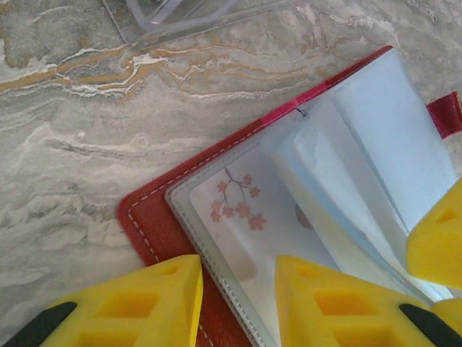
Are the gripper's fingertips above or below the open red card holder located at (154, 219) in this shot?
The gripper's fingertips appear below the open red card holder located at (154, 219) in the shot.
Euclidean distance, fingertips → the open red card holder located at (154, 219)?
That's about 29 mm.
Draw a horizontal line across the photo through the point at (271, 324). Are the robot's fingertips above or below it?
The robot's fingertips appear above the point at (271, 324) in the photo.
